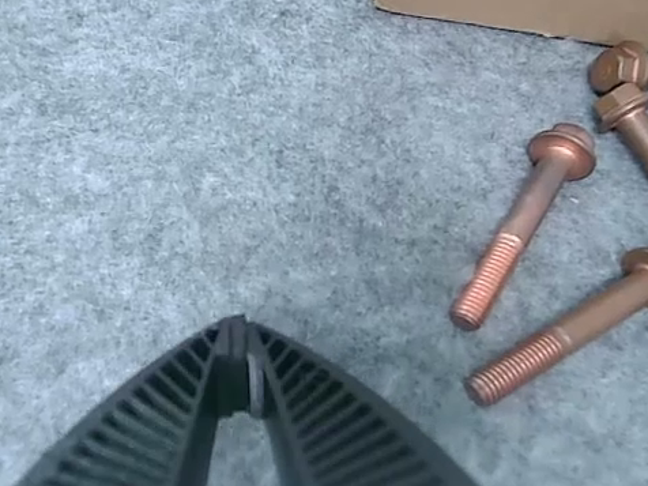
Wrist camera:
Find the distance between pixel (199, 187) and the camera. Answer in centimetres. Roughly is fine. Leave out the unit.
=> 18
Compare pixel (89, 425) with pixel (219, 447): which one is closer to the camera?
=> pixel (89, 425)
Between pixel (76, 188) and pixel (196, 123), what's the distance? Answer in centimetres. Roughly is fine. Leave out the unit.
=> 4
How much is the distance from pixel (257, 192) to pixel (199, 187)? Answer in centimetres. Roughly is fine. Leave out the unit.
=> 2
